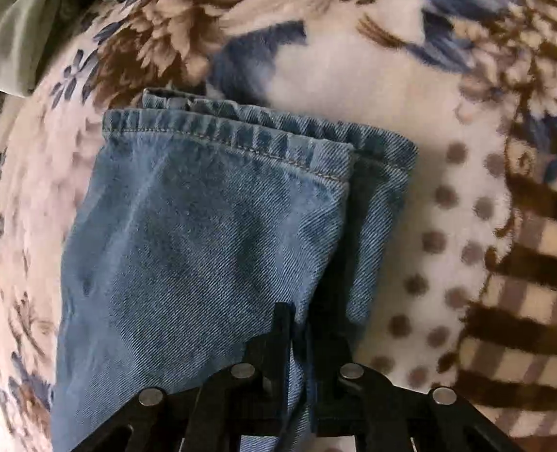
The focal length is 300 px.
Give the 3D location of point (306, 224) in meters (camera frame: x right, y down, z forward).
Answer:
(0.010, -0.001, 0.111)

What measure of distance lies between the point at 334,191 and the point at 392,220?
24 millimetres

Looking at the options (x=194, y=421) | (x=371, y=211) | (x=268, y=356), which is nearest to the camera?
(x=194, y=421)

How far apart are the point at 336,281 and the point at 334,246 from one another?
0.013m

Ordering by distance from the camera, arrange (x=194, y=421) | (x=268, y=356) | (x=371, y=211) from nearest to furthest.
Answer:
(x=194, y=421) < (x=268, y=356) < (x=371, y=211)

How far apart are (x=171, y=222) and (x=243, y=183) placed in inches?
1.57

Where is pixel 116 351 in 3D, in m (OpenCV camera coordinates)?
(-0.087, 0.065, 0.131)

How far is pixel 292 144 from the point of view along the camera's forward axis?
11.8 centimetres

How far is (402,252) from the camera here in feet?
0.338

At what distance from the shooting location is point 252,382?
67 millimetres

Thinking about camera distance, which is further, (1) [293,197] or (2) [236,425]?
(1) [293,197]

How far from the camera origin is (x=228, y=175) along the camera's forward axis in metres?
0.132

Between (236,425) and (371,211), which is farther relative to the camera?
(371,211)

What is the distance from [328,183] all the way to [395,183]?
0.025 m

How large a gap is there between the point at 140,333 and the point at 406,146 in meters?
0.141

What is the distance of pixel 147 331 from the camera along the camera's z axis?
12.4cm

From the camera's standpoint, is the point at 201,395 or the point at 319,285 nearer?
the point at 201,395

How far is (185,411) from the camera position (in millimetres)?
61

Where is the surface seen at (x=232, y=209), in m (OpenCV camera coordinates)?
(-0.020, -0.007, 0.128)

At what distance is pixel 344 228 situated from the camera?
107 millimetres

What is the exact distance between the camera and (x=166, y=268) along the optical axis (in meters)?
0.129

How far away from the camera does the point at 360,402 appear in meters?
0.059
